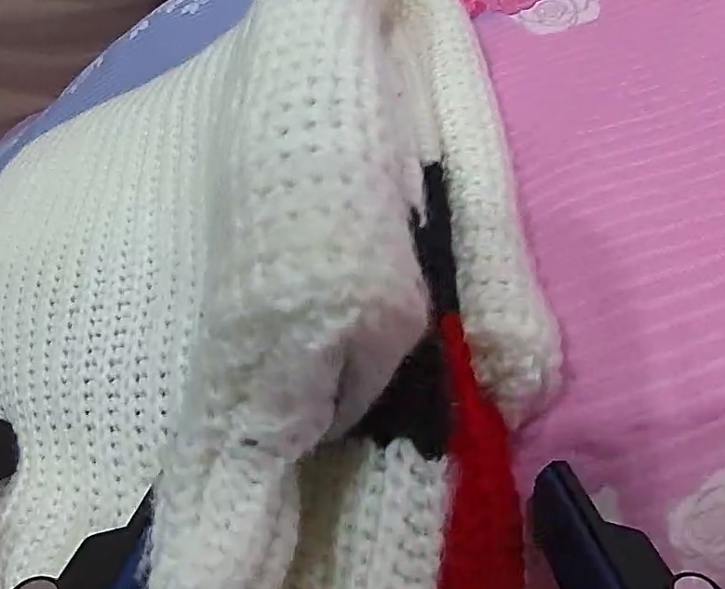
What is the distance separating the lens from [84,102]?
1.630ft

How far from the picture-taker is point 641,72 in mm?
178

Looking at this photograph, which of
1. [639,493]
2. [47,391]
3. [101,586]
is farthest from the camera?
[47,391]

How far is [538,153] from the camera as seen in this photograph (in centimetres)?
18.4

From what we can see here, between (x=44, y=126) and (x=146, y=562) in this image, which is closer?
(x=146, y=562)

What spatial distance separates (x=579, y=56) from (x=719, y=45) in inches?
2.18

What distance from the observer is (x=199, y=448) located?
8.7 centimetres

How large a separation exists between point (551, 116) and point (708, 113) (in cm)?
5.6

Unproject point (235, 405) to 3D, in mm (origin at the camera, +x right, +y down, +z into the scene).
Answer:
(-19, 17, 86)

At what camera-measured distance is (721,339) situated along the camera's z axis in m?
0.12

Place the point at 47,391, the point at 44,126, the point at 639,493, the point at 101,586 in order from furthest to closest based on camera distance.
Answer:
the point at 44,126
the point at 47,391
the point at 639,493
the point at 101,586

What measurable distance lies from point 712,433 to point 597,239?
0.07 meters

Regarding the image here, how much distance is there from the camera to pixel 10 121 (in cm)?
69.9

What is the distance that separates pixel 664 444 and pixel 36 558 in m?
0.16

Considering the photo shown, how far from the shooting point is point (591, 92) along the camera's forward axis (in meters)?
0.18

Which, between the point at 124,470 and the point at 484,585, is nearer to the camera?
the point at 484,585

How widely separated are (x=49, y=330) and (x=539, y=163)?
6.26 inches

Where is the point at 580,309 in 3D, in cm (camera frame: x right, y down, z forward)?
(5.7, 0.3, 14.5)

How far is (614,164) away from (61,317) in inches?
6.64

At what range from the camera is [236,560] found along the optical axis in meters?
0.08

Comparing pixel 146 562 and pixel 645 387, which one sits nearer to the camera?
pixel 146 562

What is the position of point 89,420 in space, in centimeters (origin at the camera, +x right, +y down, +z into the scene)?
(-7.0, 3.1, 13.5)

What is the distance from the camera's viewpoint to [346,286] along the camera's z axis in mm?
81
